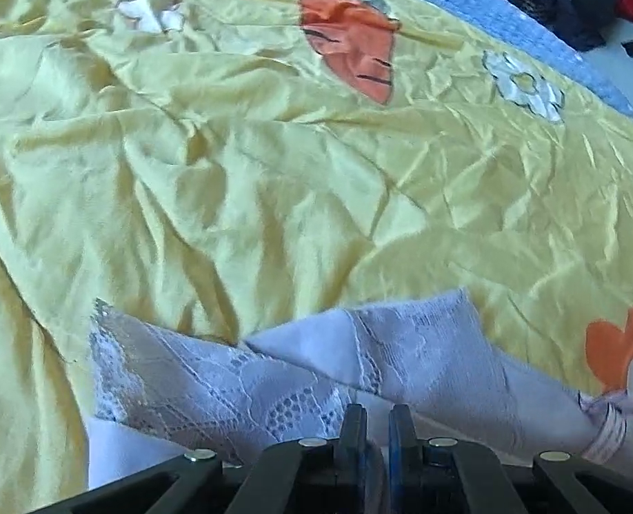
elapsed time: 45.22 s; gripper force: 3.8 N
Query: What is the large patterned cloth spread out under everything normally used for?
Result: It is normally used to cover a bed.
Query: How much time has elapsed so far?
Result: The elapsed time is 45.22 s.
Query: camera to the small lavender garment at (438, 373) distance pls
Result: About 208 mm
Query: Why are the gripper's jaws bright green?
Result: The gripper's jaws are actually black, not bright green.
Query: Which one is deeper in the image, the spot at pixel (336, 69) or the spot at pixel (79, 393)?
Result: The spot at pixel (336, 69)
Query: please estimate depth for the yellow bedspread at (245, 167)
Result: About 251 mm
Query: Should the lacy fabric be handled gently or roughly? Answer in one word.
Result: Gently
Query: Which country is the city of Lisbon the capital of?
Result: Lisbon is the capital of Portugal.
